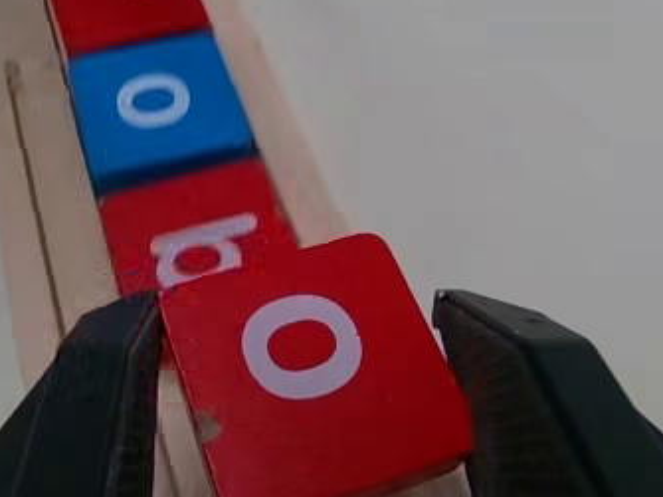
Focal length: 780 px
Compare the depth of the spot at (198,72) and the spot at (109,359). Which is farther? the spot at (198,72)
Is the gap between the camera and the spot at (543,400) smaller than 5.3 centimetres? Write 1 for yes and 0 for no. 0
Estimate the true distance between the spot at (18,121) and the spot at (198,72). Measure in cm. 3.7 centimetres
